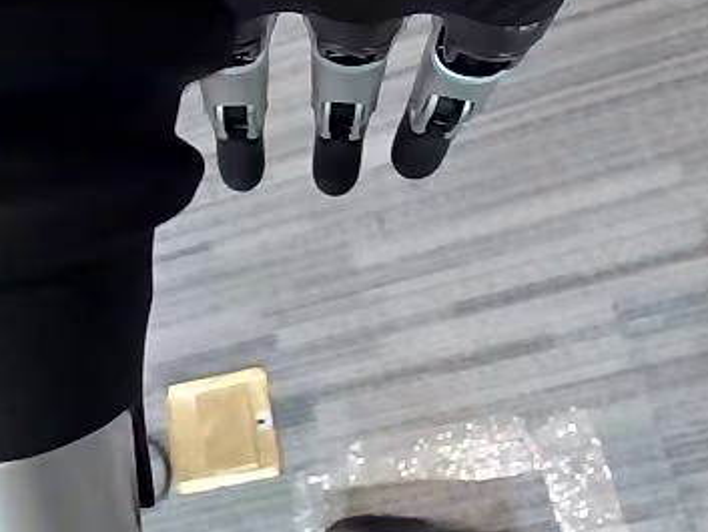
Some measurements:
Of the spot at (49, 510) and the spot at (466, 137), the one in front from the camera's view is the spot at (49, 510).
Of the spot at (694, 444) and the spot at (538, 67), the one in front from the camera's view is the spot at (694, 444).
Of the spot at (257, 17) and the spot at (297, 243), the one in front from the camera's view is the spot at (257, 17).
